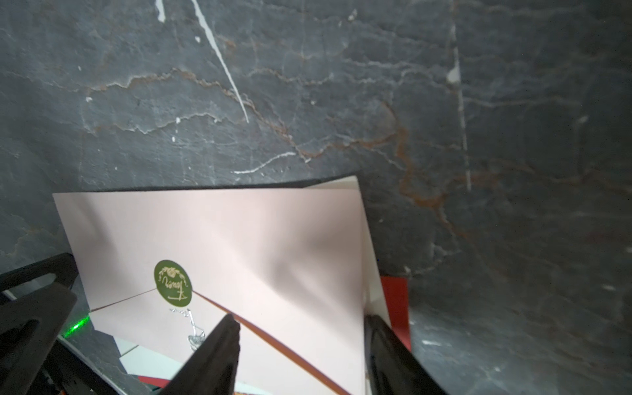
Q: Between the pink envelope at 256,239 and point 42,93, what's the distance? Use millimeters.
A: 152 millimeters
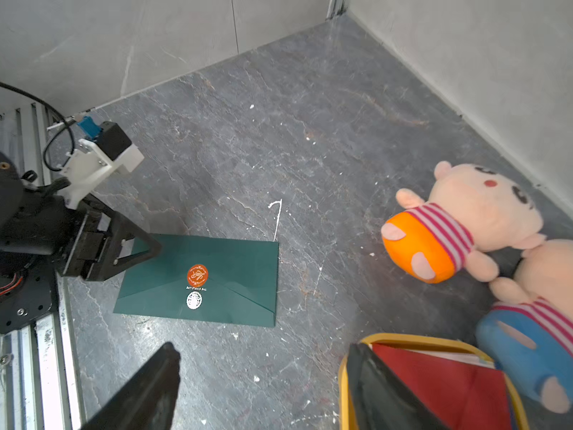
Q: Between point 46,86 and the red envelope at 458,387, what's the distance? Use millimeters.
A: 779 millimeters
